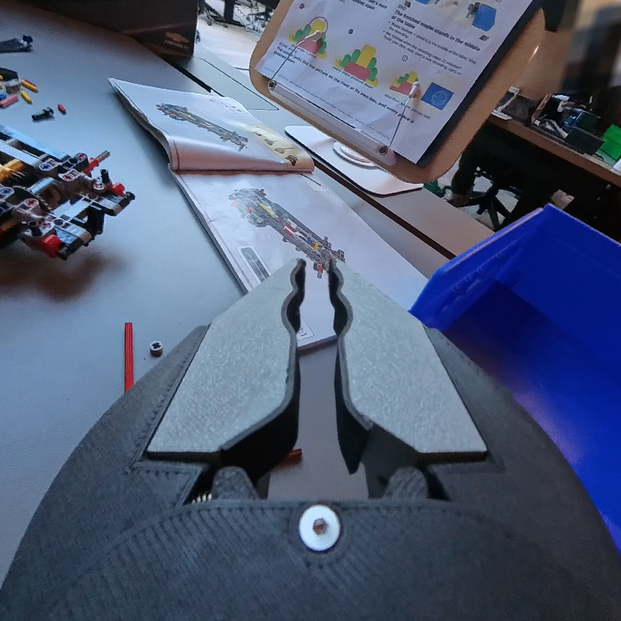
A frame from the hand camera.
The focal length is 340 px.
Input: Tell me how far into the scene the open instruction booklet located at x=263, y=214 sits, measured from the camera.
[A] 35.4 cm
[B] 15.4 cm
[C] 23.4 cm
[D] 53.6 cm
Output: A
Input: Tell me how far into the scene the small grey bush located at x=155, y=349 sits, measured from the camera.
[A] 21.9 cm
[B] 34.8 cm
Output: A
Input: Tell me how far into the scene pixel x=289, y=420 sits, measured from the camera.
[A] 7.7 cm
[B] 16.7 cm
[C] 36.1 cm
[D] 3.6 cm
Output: A
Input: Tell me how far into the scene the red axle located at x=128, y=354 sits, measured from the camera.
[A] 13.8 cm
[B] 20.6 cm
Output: B
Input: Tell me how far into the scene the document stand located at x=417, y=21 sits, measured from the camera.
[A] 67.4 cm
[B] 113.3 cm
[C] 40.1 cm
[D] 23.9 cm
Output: C
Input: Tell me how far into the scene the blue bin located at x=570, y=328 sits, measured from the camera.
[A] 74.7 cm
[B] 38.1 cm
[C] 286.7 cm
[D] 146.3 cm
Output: B
